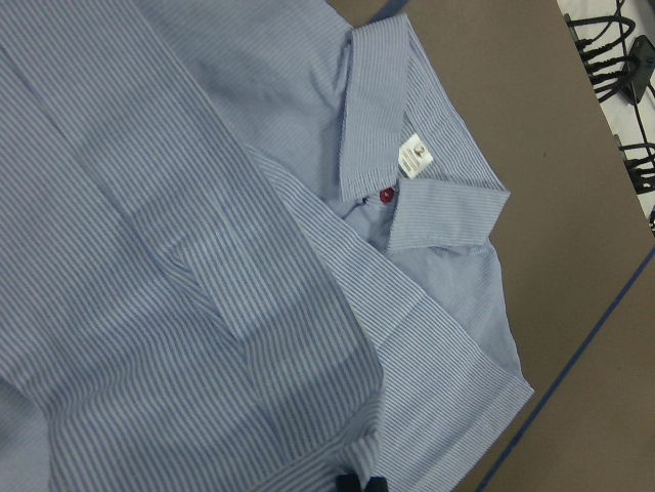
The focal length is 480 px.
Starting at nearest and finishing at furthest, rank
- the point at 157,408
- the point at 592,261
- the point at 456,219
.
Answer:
1. the point at 157,408
2. the point at 456,219
3. the point at 592,261

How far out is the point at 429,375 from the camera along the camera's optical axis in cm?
38.9

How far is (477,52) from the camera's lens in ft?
1.150

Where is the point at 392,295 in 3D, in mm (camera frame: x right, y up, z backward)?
(48, -35, -351)

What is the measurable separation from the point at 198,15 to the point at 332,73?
0.274ft

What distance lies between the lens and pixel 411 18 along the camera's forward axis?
0.318 metres

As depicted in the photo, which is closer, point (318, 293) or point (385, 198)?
point (318, 293)

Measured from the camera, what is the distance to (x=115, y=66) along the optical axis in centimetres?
22.4

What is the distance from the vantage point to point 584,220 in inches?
18.00

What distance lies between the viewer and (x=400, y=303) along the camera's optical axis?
355 millimetres

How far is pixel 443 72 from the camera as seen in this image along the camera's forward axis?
340 millimetres

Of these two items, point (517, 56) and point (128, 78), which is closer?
point (128, 78)

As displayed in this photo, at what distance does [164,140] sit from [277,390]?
12.9 cm

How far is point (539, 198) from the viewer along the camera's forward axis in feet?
1.374

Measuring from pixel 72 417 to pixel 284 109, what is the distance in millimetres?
196

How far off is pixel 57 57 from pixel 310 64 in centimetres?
13.4

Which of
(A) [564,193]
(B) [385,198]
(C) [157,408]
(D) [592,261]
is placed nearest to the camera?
(C) [157,408]

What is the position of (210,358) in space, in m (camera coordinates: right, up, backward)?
(-0.055, -0.051, -0.223)

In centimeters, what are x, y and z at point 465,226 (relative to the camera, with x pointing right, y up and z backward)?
(10.5, 1.7, -36.5)

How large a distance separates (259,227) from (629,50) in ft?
1.915

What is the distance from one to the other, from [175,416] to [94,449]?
0.117ft

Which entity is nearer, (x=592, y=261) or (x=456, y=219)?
(x=456, y=219)

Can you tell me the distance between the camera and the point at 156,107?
0.228m
